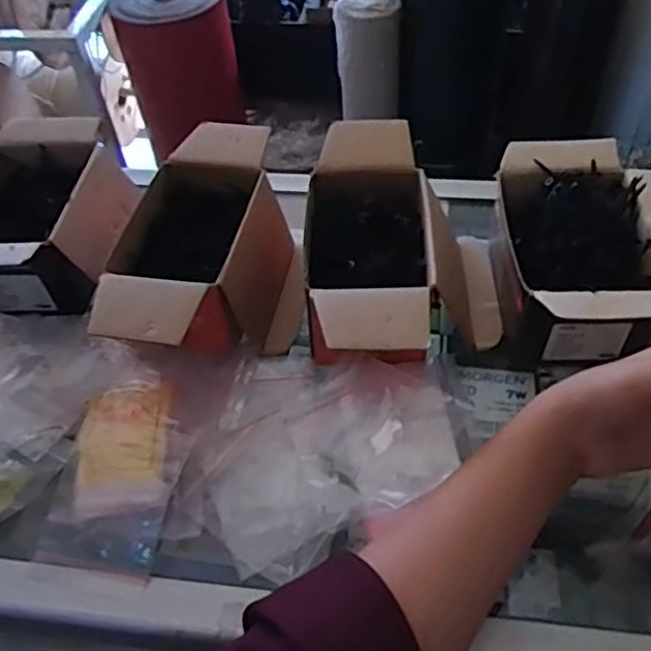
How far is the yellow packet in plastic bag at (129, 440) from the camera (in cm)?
43.2
